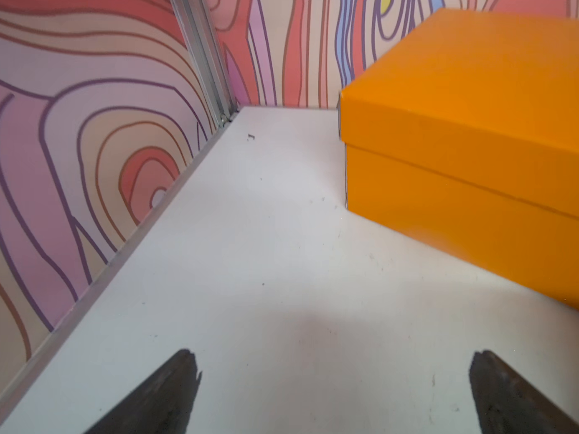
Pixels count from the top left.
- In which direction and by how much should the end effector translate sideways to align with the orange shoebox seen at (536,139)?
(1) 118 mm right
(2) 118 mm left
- (1)
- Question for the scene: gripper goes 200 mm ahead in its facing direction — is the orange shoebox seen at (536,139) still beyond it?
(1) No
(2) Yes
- (1)
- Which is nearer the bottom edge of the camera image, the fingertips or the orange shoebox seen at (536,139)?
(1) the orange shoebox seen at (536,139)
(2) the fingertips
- (2)
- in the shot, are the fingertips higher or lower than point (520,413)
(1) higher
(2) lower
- (1)
